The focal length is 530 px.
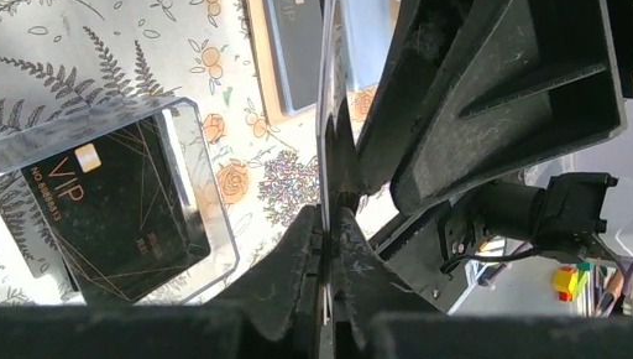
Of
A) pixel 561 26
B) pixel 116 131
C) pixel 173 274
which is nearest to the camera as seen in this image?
pixel 561 26

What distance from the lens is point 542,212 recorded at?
0.547 metres

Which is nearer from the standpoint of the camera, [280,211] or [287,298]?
[287,298]

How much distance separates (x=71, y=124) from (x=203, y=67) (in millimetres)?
88

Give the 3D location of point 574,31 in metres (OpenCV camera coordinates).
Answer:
(0.082, -0.047, 0.164)

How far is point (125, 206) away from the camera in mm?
251

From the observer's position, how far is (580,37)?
0.535 ft

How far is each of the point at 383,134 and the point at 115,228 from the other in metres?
0.136

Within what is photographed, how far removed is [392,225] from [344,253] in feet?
1.299

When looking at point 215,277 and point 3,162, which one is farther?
point 215,277

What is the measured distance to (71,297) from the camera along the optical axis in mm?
282

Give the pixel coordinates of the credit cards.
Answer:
[333,84]

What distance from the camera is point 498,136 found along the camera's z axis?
17.2 cm

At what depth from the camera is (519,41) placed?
0.541 ft

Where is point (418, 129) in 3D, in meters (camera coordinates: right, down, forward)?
(0.032, -0.016, 0.163)

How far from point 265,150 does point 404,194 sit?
215 millimetres

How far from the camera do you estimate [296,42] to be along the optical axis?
0.367 meters

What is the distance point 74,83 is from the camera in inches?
10.60
